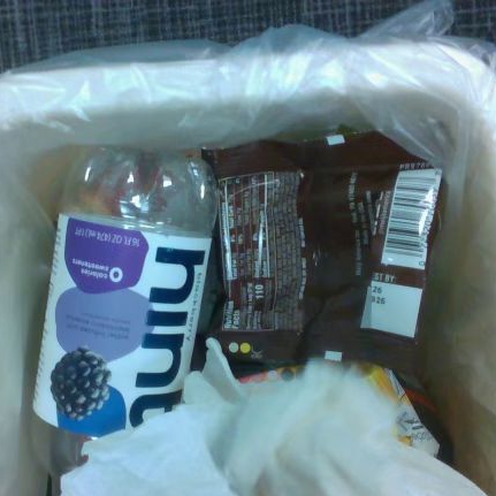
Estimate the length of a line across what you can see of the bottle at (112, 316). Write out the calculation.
Physical size ≈ 7.0 cm
Endpoints: (47, 306), (196, 329)
Size in the image = √((196 - 47)² + (329 - 306)²) = 151 px
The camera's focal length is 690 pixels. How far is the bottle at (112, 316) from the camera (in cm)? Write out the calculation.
Distance = focal length × physical size / size in the image = 690 × 7.0 / 151 = 32.0 cm
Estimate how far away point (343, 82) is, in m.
0.265
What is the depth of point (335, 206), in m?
0.307
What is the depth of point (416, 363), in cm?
29.7
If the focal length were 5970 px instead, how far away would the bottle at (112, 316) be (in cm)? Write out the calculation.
Distance = focal length × physical size / size in the image = 5970 × 7.0 / 151 = 276.8 cm
